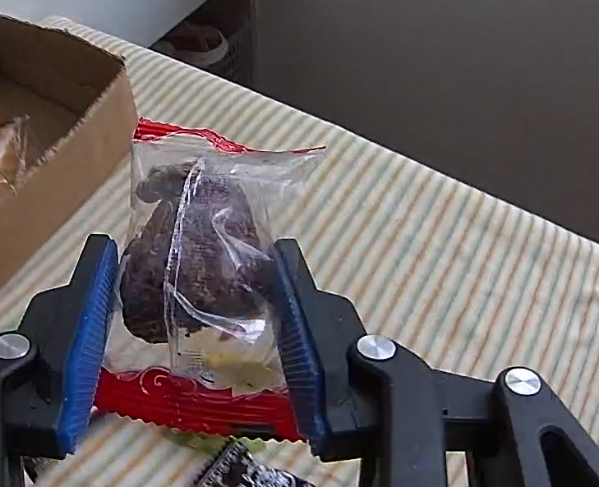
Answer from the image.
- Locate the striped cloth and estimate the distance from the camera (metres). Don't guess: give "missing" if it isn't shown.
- (x=512, y=260), 0.288 metres
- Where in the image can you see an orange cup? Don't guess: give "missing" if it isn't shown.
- missing
